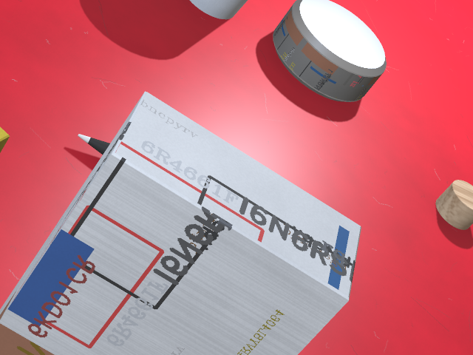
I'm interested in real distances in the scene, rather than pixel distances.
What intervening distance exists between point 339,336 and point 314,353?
0.093 feet

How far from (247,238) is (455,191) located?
0.463 meters

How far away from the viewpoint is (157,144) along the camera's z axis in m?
0.369

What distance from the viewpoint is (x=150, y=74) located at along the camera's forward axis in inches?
28.86

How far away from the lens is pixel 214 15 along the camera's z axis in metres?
0.828

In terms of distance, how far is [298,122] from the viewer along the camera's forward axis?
0.791m

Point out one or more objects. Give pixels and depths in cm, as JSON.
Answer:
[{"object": "can", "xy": [329, 49], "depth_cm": 81.2}]

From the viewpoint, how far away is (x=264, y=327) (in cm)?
38.0

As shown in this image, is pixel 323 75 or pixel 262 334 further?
pixel 323 75

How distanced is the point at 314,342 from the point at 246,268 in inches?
10.90

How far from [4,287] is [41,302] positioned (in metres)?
0.153

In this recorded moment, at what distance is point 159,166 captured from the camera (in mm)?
361

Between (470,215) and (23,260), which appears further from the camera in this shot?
(470,215)

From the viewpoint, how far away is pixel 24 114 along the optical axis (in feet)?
2.089

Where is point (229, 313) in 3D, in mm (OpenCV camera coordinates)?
(-2, 46, 380)

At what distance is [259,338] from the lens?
0.384 metres

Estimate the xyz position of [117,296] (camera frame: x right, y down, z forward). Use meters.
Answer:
(-0.041, 0.041, 0.386)

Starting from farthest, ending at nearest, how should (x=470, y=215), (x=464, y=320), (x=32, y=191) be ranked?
(x=470, y=215), (x=464, y=320), (x=32, y=191)
